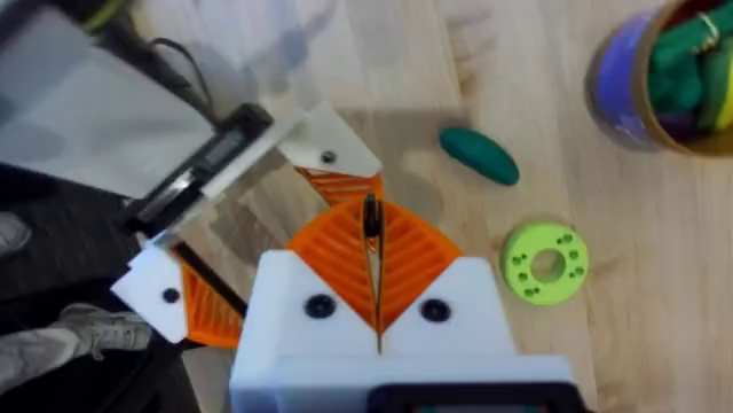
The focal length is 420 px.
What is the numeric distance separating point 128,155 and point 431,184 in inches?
11.63

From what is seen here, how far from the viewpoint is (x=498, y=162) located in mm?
405

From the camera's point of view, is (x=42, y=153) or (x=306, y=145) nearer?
(x=42, y=153)

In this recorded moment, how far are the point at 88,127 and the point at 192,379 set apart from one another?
1.249ft

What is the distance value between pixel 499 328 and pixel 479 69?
337 millimetres

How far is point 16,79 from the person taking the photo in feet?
0.46

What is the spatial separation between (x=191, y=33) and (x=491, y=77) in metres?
0.29

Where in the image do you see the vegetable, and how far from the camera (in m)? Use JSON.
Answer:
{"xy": [478, 155], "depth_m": 0.402}

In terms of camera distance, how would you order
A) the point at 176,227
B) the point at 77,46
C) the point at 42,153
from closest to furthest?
1. the point at 77,46
2. the point at 42,153
3. the point at 176,227

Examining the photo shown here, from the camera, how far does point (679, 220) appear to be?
0.46 metres

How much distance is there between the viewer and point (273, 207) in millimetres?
434

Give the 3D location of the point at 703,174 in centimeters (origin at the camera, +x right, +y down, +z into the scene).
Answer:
(35.5, -2.7, 44.7)

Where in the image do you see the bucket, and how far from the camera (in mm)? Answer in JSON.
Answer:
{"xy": [624, 80], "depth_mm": 350}

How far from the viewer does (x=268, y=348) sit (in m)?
0.13

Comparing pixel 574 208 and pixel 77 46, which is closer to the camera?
pixel 77 46

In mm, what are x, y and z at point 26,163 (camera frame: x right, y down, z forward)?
(-137, -14, 166)

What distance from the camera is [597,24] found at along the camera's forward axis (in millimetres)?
412

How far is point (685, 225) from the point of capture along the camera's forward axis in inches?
17.97

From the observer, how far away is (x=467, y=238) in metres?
0.45
